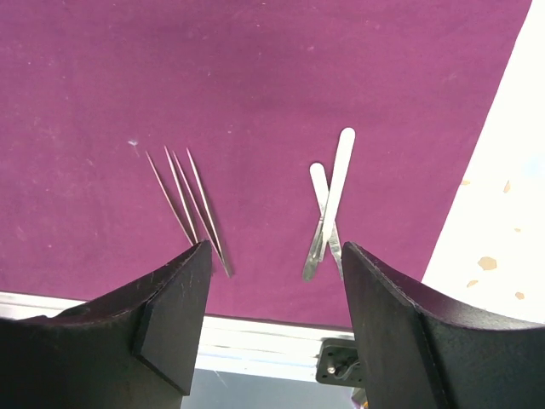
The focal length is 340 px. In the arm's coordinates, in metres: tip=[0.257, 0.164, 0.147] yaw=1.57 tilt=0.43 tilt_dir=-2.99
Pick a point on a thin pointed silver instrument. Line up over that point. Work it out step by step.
Thin pointed silver instrument: pixel (176, 179)
Spot straight below the gripper: (288, 158)
Gap right in the picture: about -0.095 m
Gap up in the picture: about -0.020 m
Picture right, in the arm's axes = (cos(yaw), sin(yaw)) = (cos(1.57), sin(1.57)) = (0.001, 1.000)
Picture up, in the arm's axes = (-sin(yaw), cos(yaw)) = (-1.000, 0.001)
Move = gap right * picture right + gap up * picture up = -0.095 * (0.001, 1.000) + (-0.020) * (-1.000, 0.001) = (0.020, -0.095) m
Goal = tip + move = (0.257, 0.164) + (0.020, -0.095) = (0.277, 0.069) m
Distance to move = sqrt(0.020^2 + (-0.095)^2) = 0.097 m
Lined up already (within 0.02 m)? 0.097 >= 0.02, so no
